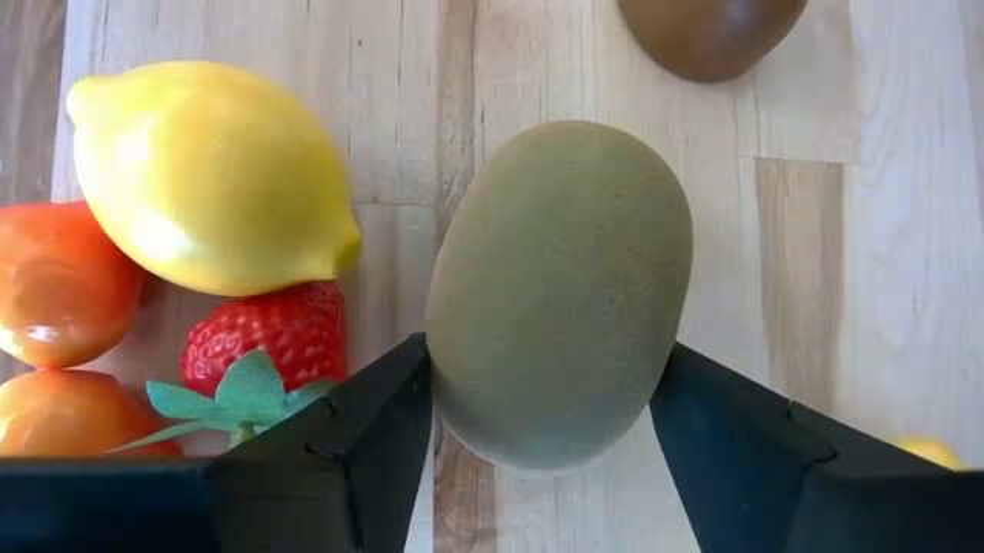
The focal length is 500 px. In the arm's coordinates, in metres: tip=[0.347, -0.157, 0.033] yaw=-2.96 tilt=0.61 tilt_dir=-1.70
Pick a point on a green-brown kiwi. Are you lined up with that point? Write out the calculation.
Green-brown kiwi: at (561, 292)
Spot straight below the gripper: (541, 367)
Error right in the picture ~ -0.004 m
Error up in the picture ~ 0.011 m
Picture right, in the arm's axes = (cos(yaw), sin(yaw)) = (cos(-2.96), sin(-2.96)) = (-0.984, -0.181)
Picture up, in the arm's axes = (-sin(yaw), cos(yaw)) = (0.181, -0.984)
Move = error right * picture right + error up * picture up = -0.004 * (-0.984, -0.181) + 0.011 * (0.181, -0.984) = (0.006, -0.010) m
Target = tip + move = (0.347, -0.157) + (0.006, -0.010) = (0.353, -0.167) m
Distance to move = sqrt(0.006**2 + (-0.010)**2) = 0.012 m
Lined up (within 0.02 m)? 0.012 < 0.02, so yes
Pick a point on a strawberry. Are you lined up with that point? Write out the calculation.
Strawberry: at (263, 346)
Spot straight below the gripper: (541, 367)
Error right in the picture ~ -0.056 m
Error up in the picture ~ 0.002 m
Picture right, in the arm's axes = (cos(yaw), sin(yaw)) = (cos(-2.96), sin(-2.96)) = (-0.984, -0.181)
Picture up, in the arm's axes = (-sin(yaw), cos(yaw)) = (0.181, -0.984)
Move = error right * picture right + error up * picture up = -0.056 * (-0.984, -0.181) + 0.002 * (0.181, -0.984) = (0.055, 0.008) m
Target = tip + move = (0.347, -0.157) + (0.055, 0.008) = (0.402, -0.149) m
Distance to move = sqrt(0.055**2 + 0.008**2) = 0.056 m
Lined up (within 0.02 m)? 0.056 >= 0.02, so no
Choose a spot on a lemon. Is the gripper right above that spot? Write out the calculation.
Lemon: at (208, 177)
Spot straight below the gripper: (541, 367)
Error right in the picture ~ -0.064 m
Error up in the picture ~ 0.029 m
Picture right, in the arm's axes = (cos(yaw), sin(yaw)) = (cos(-2.96), sin(-2.96)) = (-0.984, -0.181)
Picture up, in the arm's axes = (-sin(yaw), cos(yaw)) = (0.181, -0.984)
Move = error right * picture right + error up * picture up = -0.064 * (-0.984, -0.181) + 0.029 * (0.181, -0.984) = (0.068, -0.017) m
Target = tip + move = (0.347, -0.157) + (0.068, -0.017) = (0.415, -0.174) m
Distance to move = sqrt(0.068**2 + (-0.017)**2) = 0.070 m
Lined up (within 0.02 m)? 0.070 >= 0.02, so no
